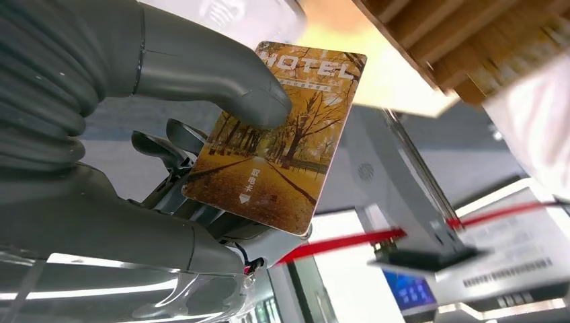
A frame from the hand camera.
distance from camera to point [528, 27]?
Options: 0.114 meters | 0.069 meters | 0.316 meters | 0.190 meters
0.190 meters
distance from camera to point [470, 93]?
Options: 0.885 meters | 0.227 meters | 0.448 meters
0.227 meters
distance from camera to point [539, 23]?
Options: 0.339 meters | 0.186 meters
0.186 meters
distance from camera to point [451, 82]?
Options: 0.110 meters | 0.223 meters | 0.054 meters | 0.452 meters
0.223 meters
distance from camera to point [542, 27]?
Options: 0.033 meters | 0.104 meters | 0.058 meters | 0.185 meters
0.185 meters
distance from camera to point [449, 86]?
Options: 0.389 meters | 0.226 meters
0.226 meters
